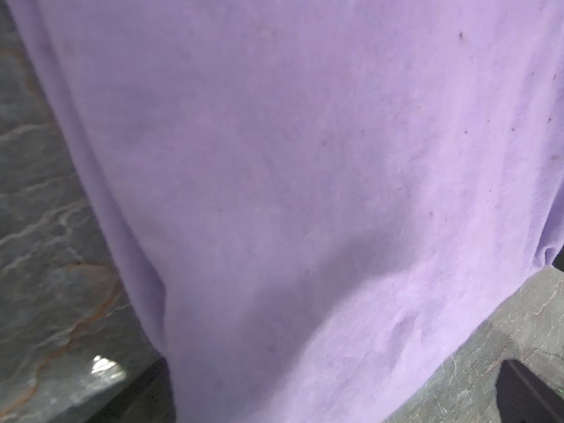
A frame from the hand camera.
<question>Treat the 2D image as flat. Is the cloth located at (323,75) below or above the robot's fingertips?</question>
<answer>In the 2D image, the cloth located at (323,75) is above the robot's fingertips.</answer>
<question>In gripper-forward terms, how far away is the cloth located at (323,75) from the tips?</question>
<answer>Something like 3 cm.</answer>
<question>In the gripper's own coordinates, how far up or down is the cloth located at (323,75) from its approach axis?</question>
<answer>Move 7 cm up.</answer>
